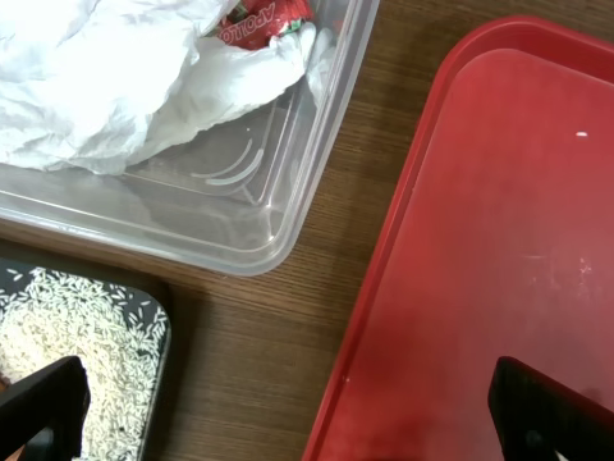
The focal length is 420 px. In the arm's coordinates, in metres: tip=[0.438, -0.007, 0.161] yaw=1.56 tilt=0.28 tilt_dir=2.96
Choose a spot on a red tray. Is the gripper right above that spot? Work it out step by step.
Red tray: pixel (535, 268)
Going straight down, the gripper lands at: (278, 239)
Offset right in the picture: about 0.169 m
Offset up in the picture: about -0.020 m
Picture right, in the arm's axes = (cos(yaw), sin(yaw)) = (cos(1.56), sin(1.56)) = (0.011, 1.000)
Picture up, in the arm's axes = (-sin(yaw), cos(yaw)) = (-1.000, 0.011)
Move = offset right * picture right + offset up * picture up = 0.169 * (0.011, 1.000) + (-0.020) * (-1.000, 0.011) = (0.022, 0.169) m
Target = tip + move = (0.438, -0.007) + (0.022, 0.169) = (0.460, 0.162) m
Distance to move = sqrt(0.022^2 + 0.169^2) = 0.170 m
Lined up (within 0.02 m)? 0.170 >= 0.02, so no
